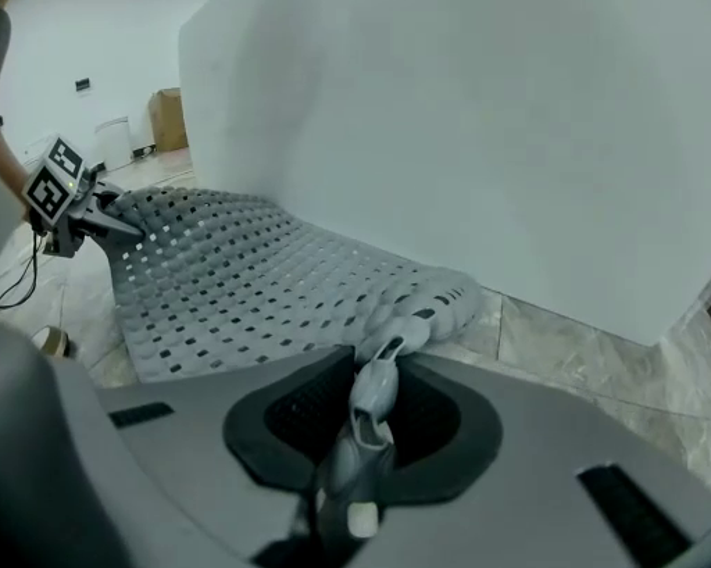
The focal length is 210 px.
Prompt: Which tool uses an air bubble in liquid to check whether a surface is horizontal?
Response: A spirit level

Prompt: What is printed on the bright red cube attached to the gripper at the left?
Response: The cube isn't red; it's black and white, with square marker patterns.

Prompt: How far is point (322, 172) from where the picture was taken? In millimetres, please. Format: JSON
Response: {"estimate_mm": 346}

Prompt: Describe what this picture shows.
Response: A gripper in the foreground and another at the left hold a grey mat full of holes, above a tiled floor beside a large white surface.

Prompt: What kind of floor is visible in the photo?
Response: A floor of pale, marbled tiles

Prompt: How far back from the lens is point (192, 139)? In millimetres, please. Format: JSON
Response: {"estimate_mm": 515}

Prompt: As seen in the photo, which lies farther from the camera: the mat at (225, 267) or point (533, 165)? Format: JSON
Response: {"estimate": "mat at (225, 267)"}

